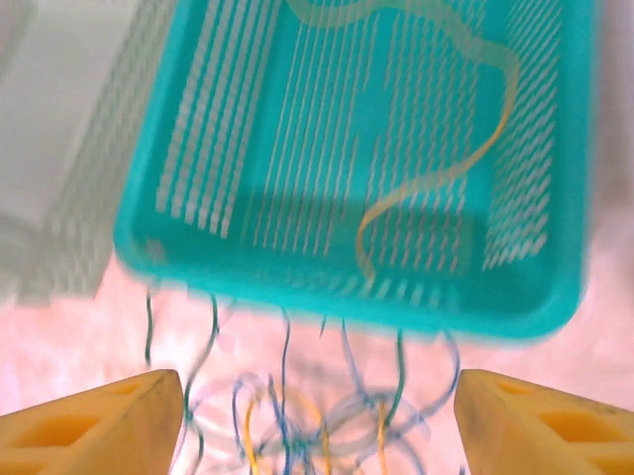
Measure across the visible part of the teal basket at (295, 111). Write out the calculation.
True span ≈ 26.0 cm
Edge pixels: (139, 142), (588, 172)
Apparent span = √((588 − 139)² + (172 − 142)²) = 450 px
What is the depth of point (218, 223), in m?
0.316
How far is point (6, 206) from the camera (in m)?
0.408
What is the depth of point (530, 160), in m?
0.229
